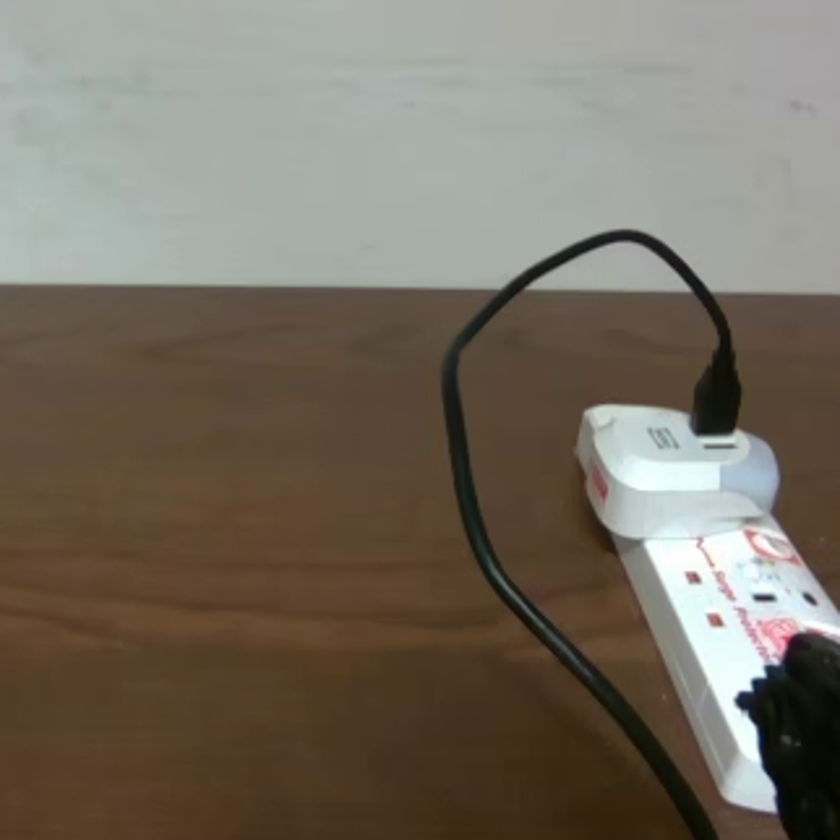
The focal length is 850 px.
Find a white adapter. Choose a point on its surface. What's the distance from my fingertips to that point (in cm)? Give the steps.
Where the fingertips would meet: pixel (321, 729), depth ≈ 9.5 cm
White adapter: pixel (682, 489), depth ≈ 32.9 cm
Ahead = object depth − fingertip depth = 32.9 − 9.5 = 23.4 cm
Right of the fingertips ≈ 14.0 cm
Down from the fingertips ≈ -0.7 cm
Straight-line distance = √(ahead² + right² + down²) = √(23.4² + 14.0² + (-0.7)²) = 27.3 cm
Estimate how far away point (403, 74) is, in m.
0.545
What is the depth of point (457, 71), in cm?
54.3
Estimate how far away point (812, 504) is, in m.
0.402
